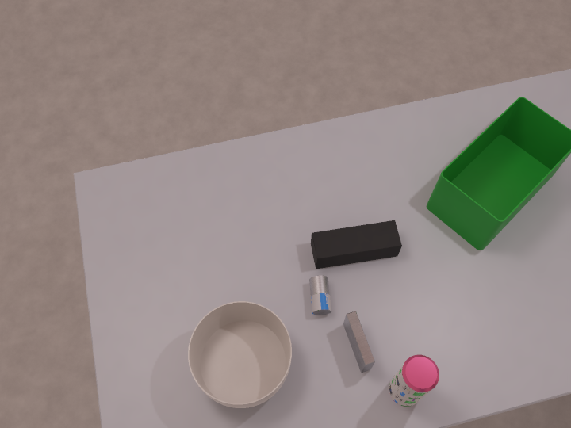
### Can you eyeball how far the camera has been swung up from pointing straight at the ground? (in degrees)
27 deg

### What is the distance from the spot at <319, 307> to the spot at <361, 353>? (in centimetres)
10.8 centimeters

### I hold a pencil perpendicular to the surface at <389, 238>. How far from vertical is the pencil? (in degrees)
0 deg

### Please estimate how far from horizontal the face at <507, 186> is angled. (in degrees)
0 deg

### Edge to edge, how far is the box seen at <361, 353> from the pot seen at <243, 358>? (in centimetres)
10.0 centimeters

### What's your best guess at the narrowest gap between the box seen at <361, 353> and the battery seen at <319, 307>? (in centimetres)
2.6 centimeters

